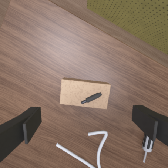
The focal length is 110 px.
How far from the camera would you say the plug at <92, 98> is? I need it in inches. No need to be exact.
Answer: It's about 7 in away.
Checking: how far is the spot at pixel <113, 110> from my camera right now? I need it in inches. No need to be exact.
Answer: 9 in, roughly.
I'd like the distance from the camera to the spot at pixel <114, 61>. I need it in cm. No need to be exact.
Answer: Depth: 22 cm.
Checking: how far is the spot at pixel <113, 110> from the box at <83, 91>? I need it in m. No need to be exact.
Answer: Estimated: 0.09 m.
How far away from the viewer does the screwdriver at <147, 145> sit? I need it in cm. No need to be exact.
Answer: That's 23 cm.
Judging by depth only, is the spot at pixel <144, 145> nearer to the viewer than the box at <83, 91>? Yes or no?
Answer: No.
